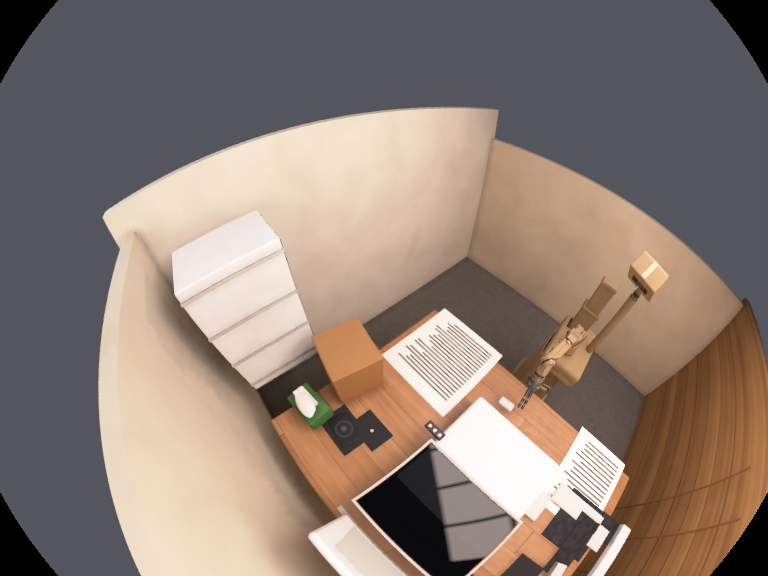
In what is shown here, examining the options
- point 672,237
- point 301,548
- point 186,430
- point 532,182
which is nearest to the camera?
point 186,430

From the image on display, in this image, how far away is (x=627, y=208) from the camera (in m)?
1.357

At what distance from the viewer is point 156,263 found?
3.062ft

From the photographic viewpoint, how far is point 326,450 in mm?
1054

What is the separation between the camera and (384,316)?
254.1cm

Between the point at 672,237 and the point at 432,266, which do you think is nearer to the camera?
the point at 672,237

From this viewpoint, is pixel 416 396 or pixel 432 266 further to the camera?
pixel 432 266

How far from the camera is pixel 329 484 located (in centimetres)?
93.7

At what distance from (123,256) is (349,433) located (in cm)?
125.8

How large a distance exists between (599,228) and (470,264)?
162.5cm

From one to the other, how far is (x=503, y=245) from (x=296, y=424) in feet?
8.389

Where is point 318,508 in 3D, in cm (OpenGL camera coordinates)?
(-37.9, -127.5, -110.5)

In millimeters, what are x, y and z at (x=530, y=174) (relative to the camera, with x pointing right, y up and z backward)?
(1328, 1029, -1967)

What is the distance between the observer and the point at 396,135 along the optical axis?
145.8 centimetres

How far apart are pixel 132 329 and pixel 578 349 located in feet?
6.765

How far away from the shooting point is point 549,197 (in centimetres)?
192.7

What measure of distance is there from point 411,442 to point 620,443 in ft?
7.226

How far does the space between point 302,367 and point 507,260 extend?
236.8 centimetres

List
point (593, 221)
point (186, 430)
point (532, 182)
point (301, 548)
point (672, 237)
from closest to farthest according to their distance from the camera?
1. point (186, 430)
2. point (301, 548)
3. point (672, 237)
4. point (593, 221)
5. point (532, 182)

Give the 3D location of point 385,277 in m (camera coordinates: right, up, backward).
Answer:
(0.013, 0.091, -2.277)

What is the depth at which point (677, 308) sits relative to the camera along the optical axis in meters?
1.195

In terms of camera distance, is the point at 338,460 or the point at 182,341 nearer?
the point at 182,341

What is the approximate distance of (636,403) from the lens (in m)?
1.623
